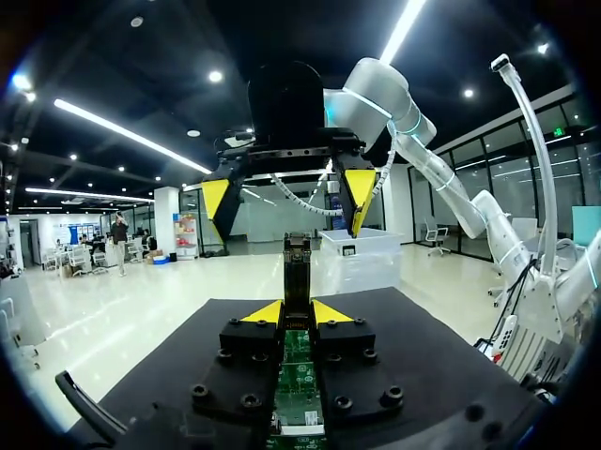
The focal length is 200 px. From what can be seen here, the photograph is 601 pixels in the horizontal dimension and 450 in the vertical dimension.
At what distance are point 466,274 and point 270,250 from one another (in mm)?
4795

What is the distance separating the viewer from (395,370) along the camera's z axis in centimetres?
25.1

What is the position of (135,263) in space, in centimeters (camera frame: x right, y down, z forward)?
(-543.5, 116.0, 466.5)

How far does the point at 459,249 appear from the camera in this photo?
362.2 centimetres

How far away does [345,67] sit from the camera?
175.0 cm

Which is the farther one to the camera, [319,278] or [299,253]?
[319,278]

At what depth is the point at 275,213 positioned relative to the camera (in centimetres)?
566.8

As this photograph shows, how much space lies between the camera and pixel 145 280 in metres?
3.128

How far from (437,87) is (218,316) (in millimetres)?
3373

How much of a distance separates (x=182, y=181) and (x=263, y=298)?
16.659ft

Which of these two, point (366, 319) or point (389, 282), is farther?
point (389, 282)

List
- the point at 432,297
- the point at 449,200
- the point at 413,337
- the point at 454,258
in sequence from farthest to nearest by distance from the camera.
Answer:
the point at 454,258
the point at 432,297
the point at 449,200
the point at 413,337

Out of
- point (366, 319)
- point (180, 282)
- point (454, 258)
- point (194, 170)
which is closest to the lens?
point (366, 319)

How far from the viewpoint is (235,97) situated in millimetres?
2208

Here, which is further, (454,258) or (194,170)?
(194,170)

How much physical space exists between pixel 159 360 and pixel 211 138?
3877 mm

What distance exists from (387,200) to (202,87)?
500.3cm

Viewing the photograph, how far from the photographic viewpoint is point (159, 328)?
1.555 meters

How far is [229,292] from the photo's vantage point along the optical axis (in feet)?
9.238

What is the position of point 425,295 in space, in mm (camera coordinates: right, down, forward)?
(1600, 876, 2098)

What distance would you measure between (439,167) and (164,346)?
89.7 cm

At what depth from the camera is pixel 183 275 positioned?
3711mm

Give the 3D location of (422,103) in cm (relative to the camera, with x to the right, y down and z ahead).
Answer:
(190.4, -199.1, 225.1)
